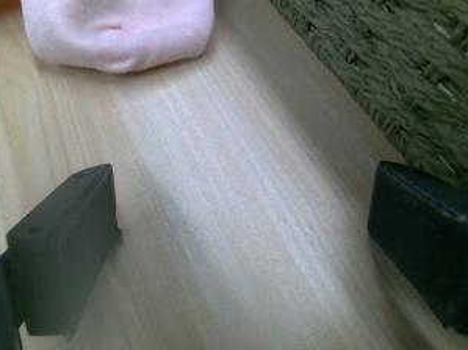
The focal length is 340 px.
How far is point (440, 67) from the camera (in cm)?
8.7
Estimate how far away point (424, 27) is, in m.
0.087
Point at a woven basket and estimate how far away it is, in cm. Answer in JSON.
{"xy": [428, 41], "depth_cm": 8.7}
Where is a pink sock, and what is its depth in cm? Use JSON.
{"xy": [115, 24], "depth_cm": 13.1}
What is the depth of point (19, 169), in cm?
11.7
